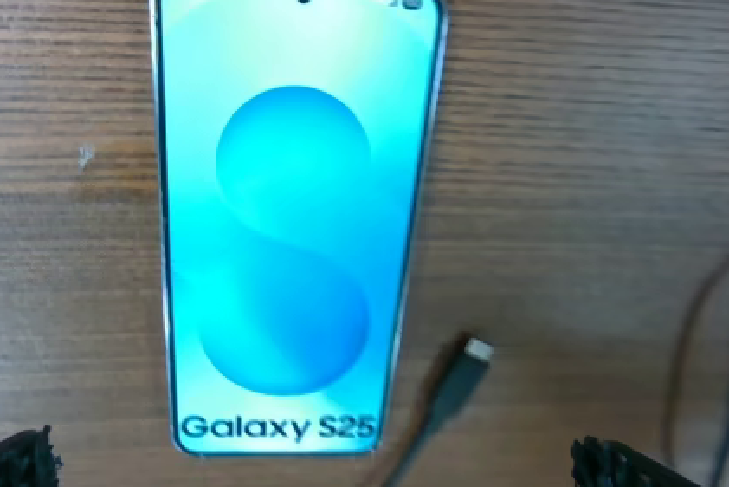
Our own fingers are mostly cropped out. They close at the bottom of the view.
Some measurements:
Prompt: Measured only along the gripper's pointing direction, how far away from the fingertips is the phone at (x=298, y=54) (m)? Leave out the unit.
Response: 0.078

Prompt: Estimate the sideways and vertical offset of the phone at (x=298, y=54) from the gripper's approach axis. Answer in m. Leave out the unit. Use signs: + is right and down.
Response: (-0.007, -0.058)

